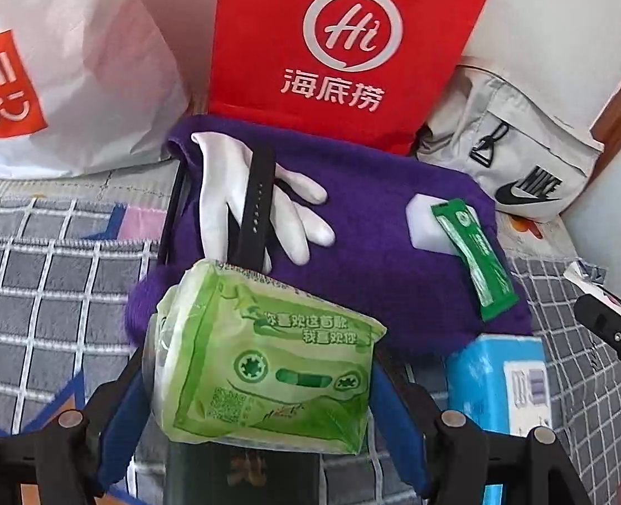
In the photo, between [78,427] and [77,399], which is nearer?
[78,427]

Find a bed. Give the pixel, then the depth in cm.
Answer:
(5, 299), 18.4 cm

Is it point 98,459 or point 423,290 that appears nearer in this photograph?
point 98,459

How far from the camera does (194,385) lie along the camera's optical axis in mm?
90

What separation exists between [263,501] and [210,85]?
32.3 centimetres

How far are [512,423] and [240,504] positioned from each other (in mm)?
200

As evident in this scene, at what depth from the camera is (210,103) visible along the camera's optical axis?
11.79 inches

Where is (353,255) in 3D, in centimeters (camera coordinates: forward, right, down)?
(30.5, 3.8, 0.2)

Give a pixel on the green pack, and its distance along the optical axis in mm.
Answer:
(267, 360), 97 mm

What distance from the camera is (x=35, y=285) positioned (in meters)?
0.201

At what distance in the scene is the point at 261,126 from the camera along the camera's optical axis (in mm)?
317

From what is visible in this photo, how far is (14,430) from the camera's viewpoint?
5.51 inches

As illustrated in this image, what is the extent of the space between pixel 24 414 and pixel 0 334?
66mm

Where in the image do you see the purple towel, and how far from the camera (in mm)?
[378, 232], 331 mm

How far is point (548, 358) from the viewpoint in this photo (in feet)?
1.022

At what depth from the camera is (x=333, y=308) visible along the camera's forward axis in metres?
0.115

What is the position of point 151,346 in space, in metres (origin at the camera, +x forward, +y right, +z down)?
(0.096, -0.049, 0.030)

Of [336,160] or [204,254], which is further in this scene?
[336,160]

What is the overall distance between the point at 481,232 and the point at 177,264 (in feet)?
0.975

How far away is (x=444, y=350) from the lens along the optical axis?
0.252 meters
